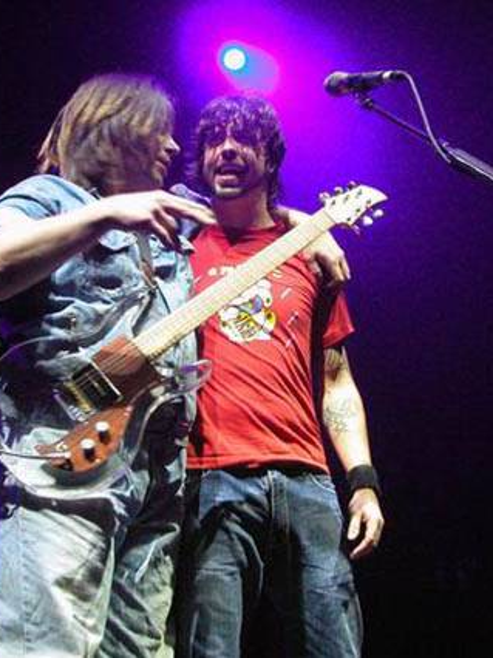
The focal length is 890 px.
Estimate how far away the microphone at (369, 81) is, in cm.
247.9
